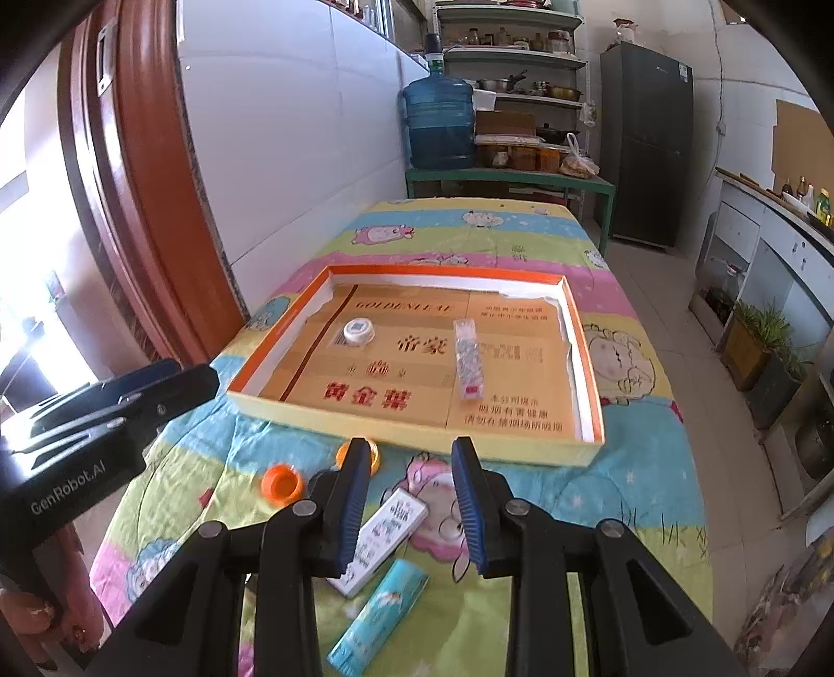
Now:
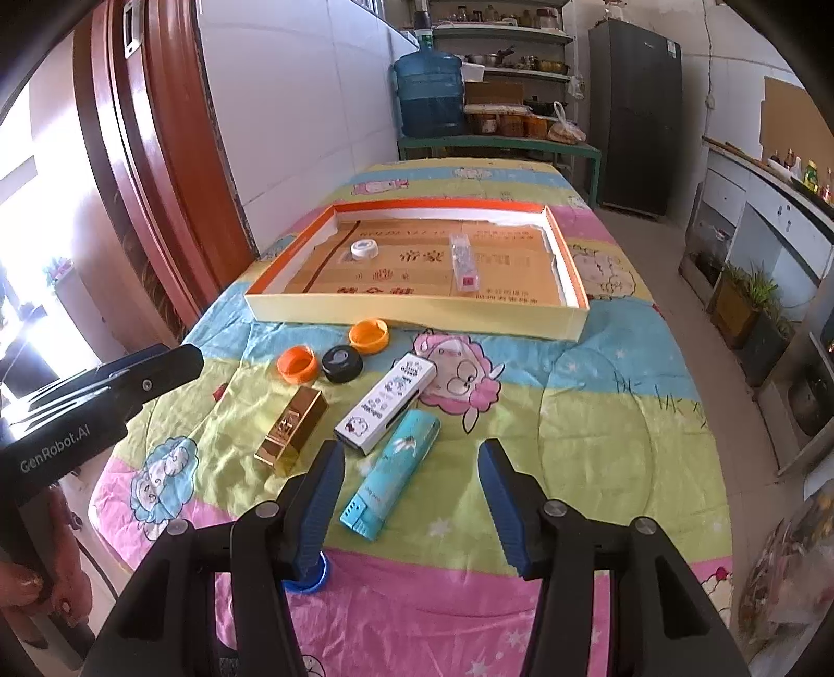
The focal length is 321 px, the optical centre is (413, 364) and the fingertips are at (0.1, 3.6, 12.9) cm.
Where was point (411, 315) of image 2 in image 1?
[405, 439]
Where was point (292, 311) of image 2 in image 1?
[277, 415]
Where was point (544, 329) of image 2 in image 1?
[553, 457]
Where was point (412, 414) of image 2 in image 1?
[399, 564]
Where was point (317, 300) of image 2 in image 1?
[304, 413]
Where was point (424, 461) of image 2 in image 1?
[410, 613]
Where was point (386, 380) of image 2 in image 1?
[374, 522]
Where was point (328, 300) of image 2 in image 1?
[316, 415]
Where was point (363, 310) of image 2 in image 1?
[353, 427]
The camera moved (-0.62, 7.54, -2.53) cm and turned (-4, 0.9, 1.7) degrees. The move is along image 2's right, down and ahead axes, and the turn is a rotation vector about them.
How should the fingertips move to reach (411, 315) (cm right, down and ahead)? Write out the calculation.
In image 1: (405, 439)
Lens distortion: small
Without the rotation = (405, 439) rotated by (4, -0.9, -1.7) degrees = (402, 416)
Parallax in y = 416 − 315 = 101 px
Pixels from centre = 416 − 364 = 52 px
Depth = (focal length × move down − pixels from centre × move ahead) / parallax = (321 × 7.54 − 52 × (-2.53)) / 101 = (2420.34 − (-131.56)) / 101 = 2551.9 / 101 = 25.3 cm
Right of the camera = (x − centre x) × depth / focal length = (411 − 413) × 25.3 / 321 = -0.2 cm
Down from the camera = (y − centre y) × depth / focal length = (315 − 364) × 25.3 / 321 = -3.9 cm
Offset = (right, down, depth) − fingertips = (-0.2, -3.9, 25.3) − (0.1, 3.6, 12.9) = (-0.3, -7.5, 12.4) cm
Between the fingers? no
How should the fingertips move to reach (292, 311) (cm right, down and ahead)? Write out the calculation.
In image 1: (277, 415)
Lens distortion: too large to triangulate
Estimated depth ≈ 26.8 cm
Right of the camera ≈ -10.8 cm
Down from the camera ≈ -4.7 cm
Offset = (right, down, depth) − fingertips = (-10.8, -4.7, 26.8) − (0.1, 3.6, 12.9) = (-10.9, -8.3, 13.9) cm
Between the fingers? no
